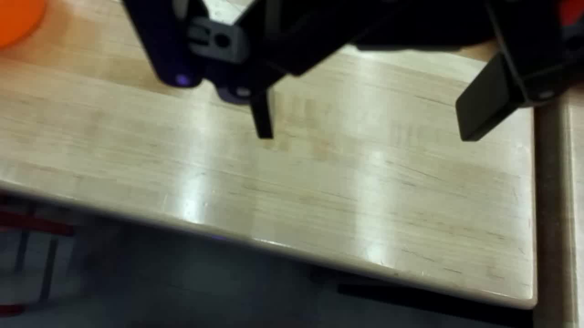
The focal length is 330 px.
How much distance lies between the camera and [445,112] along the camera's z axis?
30.2 cm
